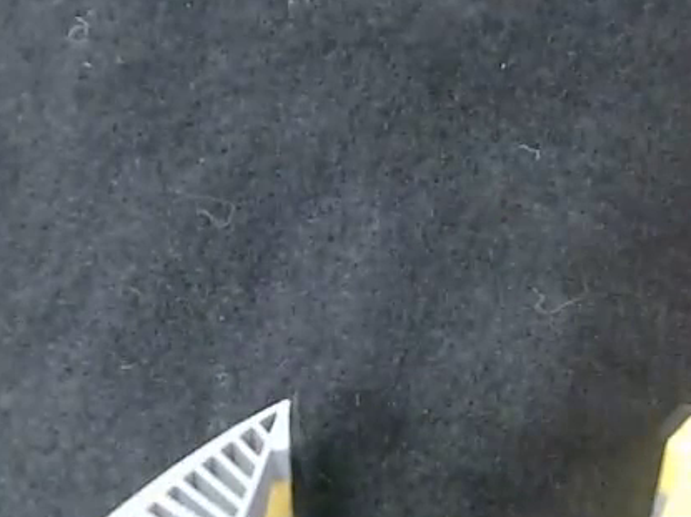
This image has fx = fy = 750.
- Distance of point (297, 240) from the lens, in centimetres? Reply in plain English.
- Point (297, 240) sits 15.5 centimetres from the camera.
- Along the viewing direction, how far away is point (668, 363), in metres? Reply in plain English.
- From where the picture was taken, point (668, 363) is about 0.146 metres away.
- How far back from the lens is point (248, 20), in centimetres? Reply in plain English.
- The range from the camera to point (248, 20) is 16.4 centimetres.
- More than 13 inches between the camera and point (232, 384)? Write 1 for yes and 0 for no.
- 0
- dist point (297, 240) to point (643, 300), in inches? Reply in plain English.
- The estimated distance from point (643, 300) to point (297, 240) is 2.8 inches.
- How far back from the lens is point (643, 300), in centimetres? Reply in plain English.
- Point (643, 300) sits 14.9 centimetres from the camera.
